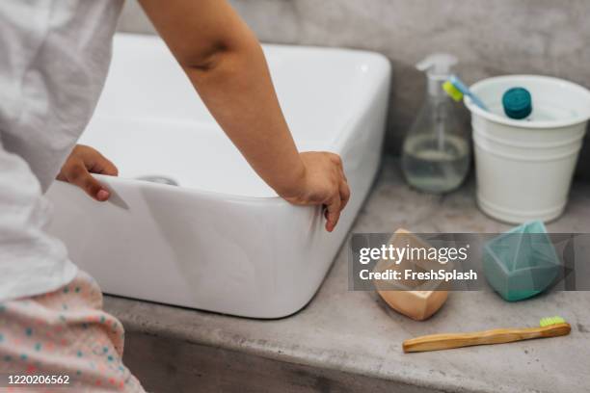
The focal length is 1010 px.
I need the width of the wooden toothbrush.
1.1 cm
I need the width of the plastic pump bottle near [436, 135].
(a) 14.5 cm
(b) 6.7 cm
(c) 9.8 cm
b
What is the longest measurement of the plastic pump bottle near [436, 135]?
(a) 15.4 cm
(b) 29.4 cm
a
